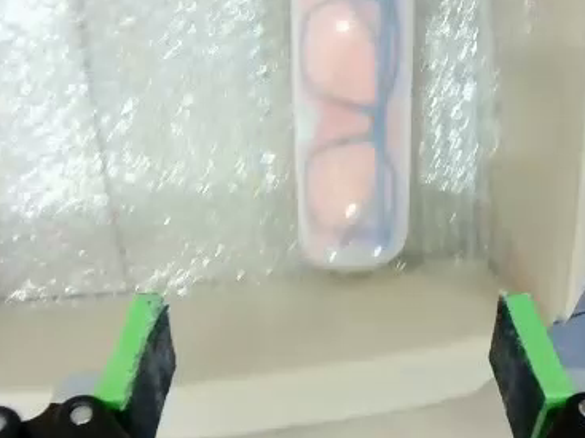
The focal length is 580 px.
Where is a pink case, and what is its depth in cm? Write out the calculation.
Pixel: (354, 144)
Endpoints: (294, 120), (412, 120)
Apparent span = 412 − 294 = 118 px
Real span ≈ 5.9 cm
Depth = focal length × real span / apparent span = 580 × 5.9 / 118 = 29.0 cm
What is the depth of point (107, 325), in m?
0.28
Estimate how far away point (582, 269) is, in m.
0.27
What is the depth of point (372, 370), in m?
0.26
